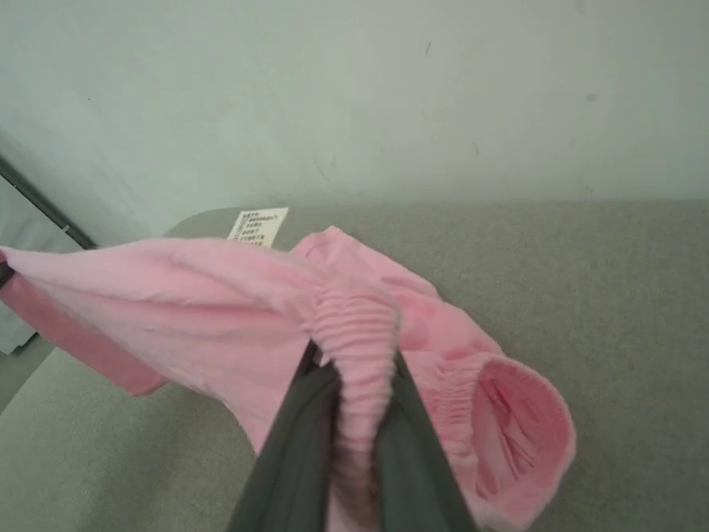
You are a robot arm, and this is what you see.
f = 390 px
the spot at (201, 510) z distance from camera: 10 in
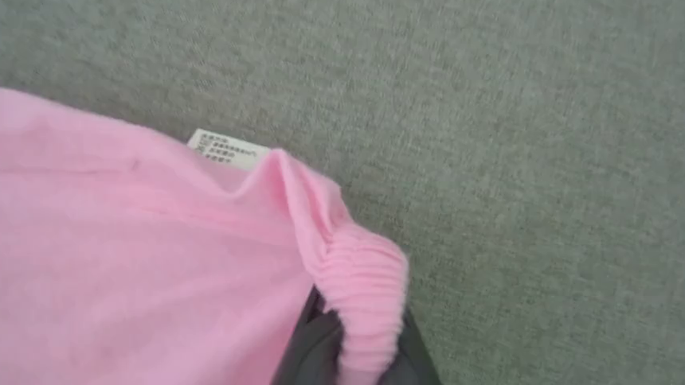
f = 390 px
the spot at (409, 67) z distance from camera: 6 in
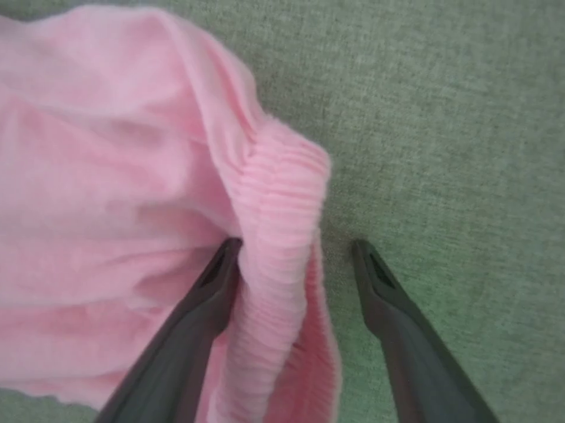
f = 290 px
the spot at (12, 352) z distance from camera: 4 in
